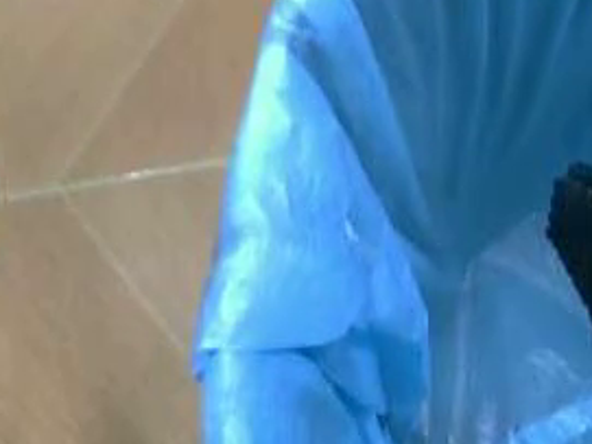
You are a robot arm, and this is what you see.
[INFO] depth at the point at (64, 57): 44.3 cm
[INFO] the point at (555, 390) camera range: 29.9 cm
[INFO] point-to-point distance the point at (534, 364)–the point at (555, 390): 1.1 cm
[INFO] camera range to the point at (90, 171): 42.1 cm
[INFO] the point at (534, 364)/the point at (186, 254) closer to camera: the point at (534, 364)
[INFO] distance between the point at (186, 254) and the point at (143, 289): 2.9 cm
